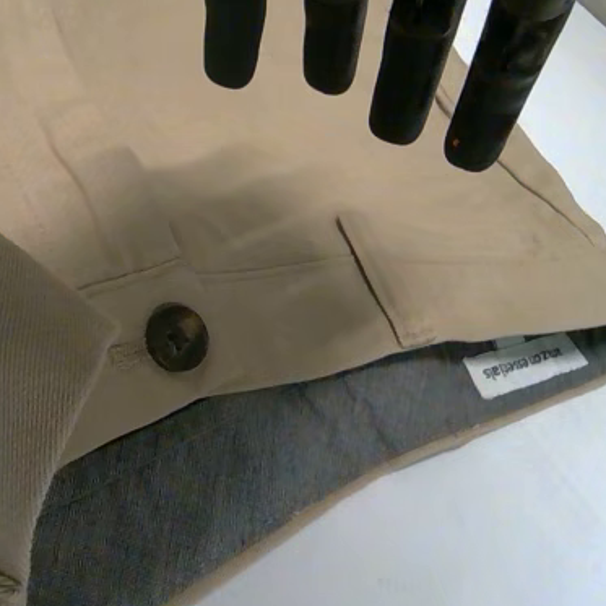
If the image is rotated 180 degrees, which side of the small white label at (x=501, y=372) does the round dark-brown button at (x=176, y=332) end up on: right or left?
right
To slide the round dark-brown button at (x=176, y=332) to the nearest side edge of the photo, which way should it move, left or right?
left
